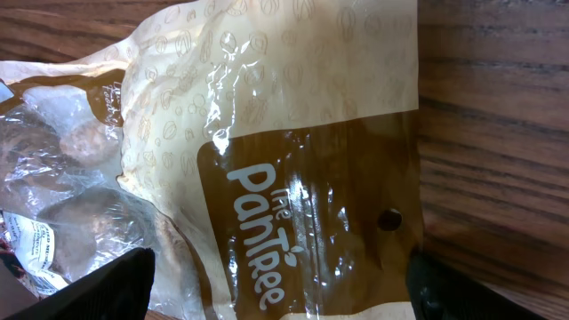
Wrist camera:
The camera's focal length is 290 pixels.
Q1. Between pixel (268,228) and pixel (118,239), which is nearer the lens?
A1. pixel (268,228)

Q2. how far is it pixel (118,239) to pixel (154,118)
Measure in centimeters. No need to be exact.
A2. 7 cm

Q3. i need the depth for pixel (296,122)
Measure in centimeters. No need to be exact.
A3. 8 cm

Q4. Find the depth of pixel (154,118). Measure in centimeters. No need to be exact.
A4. 9 cm

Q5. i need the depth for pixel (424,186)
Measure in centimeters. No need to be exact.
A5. 9 cm

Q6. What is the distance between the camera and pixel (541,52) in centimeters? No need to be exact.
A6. 7 cm

